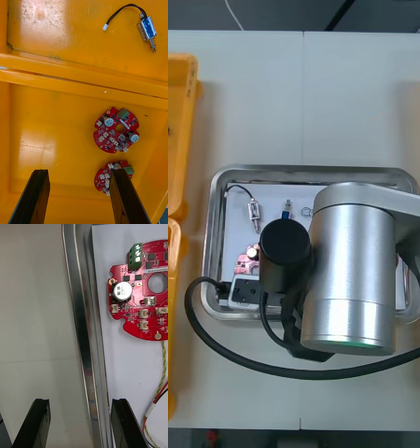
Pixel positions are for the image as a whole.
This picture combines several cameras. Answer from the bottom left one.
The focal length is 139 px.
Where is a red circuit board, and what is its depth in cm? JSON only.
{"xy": [138, 303], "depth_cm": 13.0}
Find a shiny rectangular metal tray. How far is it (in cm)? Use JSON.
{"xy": [82, 329], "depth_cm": 12.6}
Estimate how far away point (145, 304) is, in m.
0.129
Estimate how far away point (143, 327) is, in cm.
13.0
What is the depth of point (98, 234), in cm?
12.7
